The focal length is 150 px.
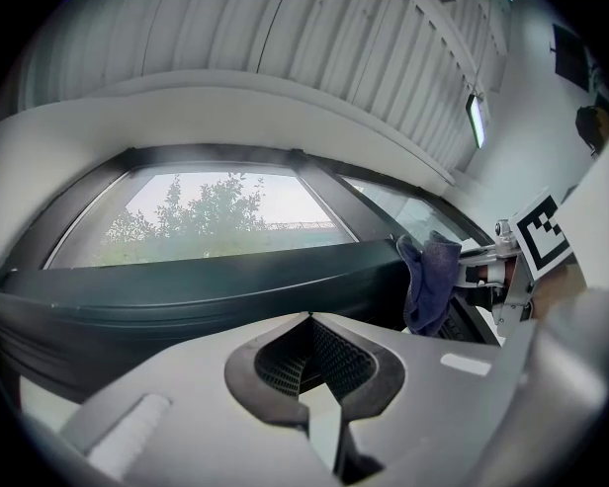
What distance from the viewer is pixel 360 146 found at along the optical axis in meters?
0.92

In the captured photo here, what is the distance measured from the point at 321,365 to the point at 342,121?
1105 mm

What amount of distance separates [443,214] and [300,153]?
1579 millimetres

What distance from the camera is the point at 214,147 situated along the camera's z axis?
62.5 cm

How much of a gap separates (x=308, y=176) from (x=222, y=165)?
1.509 ft

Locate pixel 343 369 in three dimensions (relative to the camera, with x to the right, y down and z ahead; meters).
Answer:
(0.022, 0.074, 0.070)

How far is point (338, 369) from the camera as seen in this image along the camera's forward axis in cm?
7.4

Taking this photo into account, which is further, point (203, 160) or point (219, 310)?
point (203, 160)

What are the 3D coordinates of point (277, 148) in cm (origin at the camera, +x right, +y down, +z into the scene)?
(-15.7, -54.4, 76.3)

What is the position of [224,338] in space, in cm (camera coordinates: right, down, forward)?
(-4.4, 5.2, 6.9)

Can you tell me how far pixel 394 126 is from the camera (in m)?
1.10

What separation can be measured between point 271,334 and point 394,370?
6.4 cm

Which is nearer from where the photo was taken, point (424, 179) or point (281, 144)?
point (281, 144)

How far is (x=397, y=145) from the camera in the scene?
3.288 ft

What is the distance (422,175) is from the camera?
4.461 feet

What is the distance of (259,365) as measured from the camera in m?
0.06

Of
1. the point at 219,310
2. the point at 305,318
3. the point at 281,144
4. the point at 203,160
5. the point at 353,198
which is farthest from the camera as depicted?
the point at 281,144

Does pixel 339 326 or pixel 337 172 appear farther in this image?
pixel 337 172

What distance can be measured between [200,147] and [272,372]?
3.043 feet

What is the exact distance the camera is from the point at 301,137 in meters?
0.76

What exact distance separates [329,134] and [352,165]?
306mm

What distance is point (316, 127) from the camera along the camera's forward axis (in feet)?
2.45

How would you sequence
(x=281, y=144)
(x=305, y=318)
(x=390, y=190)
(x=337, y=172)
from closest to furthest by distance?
(x=305, y=318), (x=281, y=144), (x=337, y=172), (x=390, y=190)
